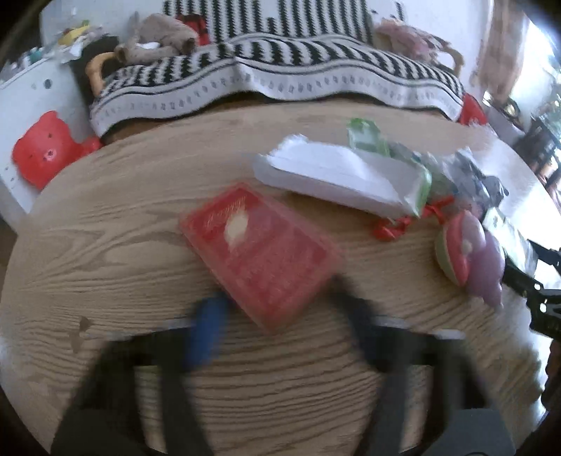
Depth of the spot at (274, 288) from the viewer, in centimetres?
It's about 9.8 centimetres away.
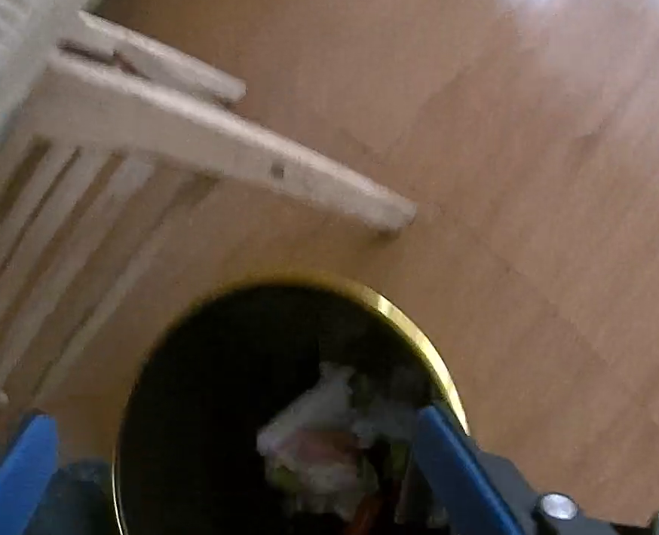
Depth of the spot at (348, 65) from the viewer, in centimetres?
It's about 68.6 centimetres away.
